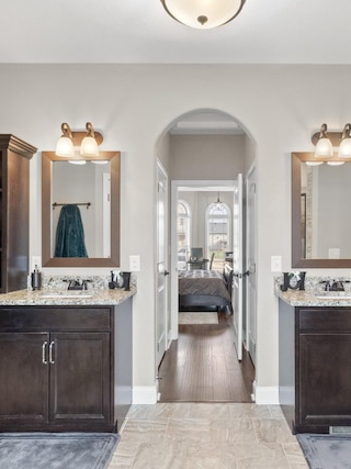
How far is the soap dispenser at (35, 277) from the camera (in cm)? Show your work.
Edge pixels: (36, 265), (35, 290)
True size ≈ 19.9 cm
Apparent size = sqrt((36 - 35)^2 + (290 - 265)^2) = 25 px
Focal length ≈ 400 px
Depth = focal length * true size / apparent size = 400 * 19.9 / 25 = 318.4 cm
